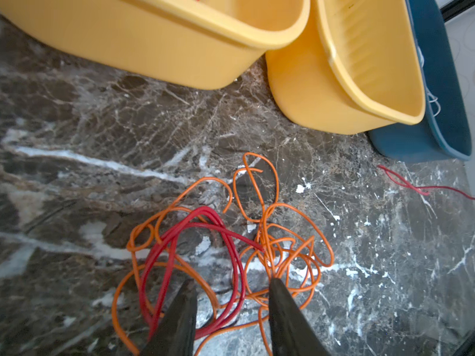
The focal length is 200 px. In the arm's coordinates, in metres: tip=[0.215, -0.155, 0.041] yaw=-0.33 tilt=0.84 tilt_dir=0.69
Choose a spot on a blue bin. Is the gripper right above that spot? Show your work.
Blue bin: pixel (439, 138)
Going straight down, the gripper lands at: (209, 282)
Offset right in the picture ≈ 0.226 m
Offset up in the picture ≈ 0.108 m
Picture right, in the arm's axes = (cos(yaw), sin(yaw)) = (cos(-0.33), sin(-0.33)) = (0.946, -0.324)
Picture up, in the arm's axes = (-sin(yaw), cos(yaw)) = (0.324, 0.946)
Move = offset right × picture right + offset up × picture up = 0.226 × (0.946, -0.324) + 0.108 × (0.324, 0.946) = (0.249, 0.029) m
Goal = tip + move = (0.215, -0.155) + (0.249, 0.029) = (0.464, -0.126) m
Distance to move = √(0.249² + 0.029²) = 0.251 m
Lined up (within 0.02 m)? 0.251 ≥ 0.02, so no
